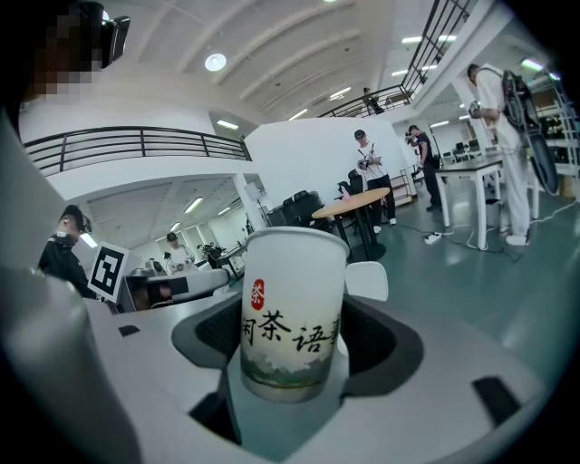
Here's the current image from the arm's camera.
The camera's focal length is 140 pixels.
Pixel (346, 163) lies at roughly 296 centimeters from the camera.
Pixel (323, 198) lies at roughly 341 centimeters from the camera.
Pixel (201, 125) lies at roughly 296 centimeters from the camera.
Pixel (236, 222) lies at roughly 736 centimeters from the camera.
